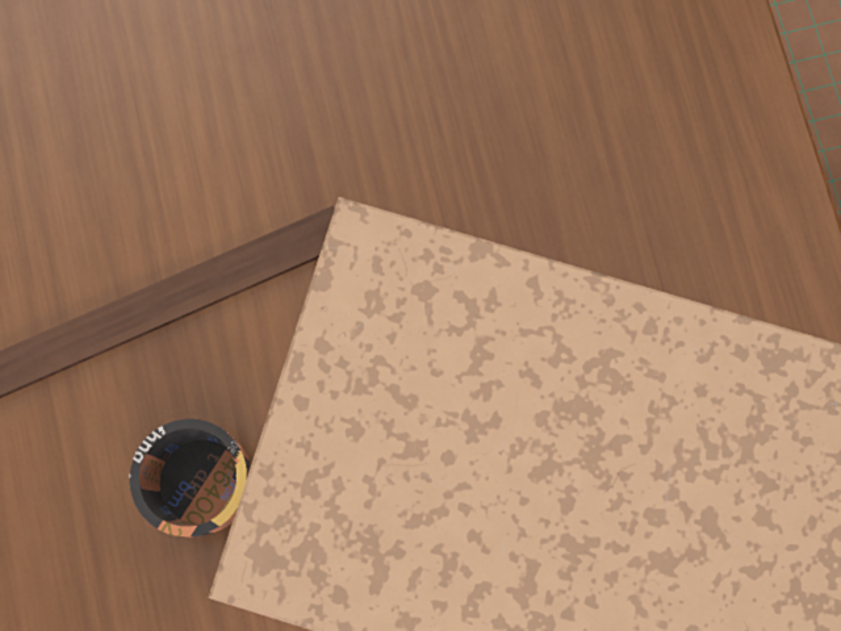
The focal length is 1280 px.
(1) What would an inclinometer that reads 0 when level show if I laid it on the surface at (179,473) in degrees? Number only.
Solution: 0
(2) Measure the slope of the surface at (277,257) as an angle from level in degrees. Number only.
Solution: 0
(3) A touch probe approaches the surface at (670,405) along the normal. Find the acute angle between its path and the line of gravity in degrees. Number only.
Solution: 0
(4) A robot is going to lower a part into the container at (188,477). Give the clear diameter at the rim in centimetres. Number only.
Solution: 3
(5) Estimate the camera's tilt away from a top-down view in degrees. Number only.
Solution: 11
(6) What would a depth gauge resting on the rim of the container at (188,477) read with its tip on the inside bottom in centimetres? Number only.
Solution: 3
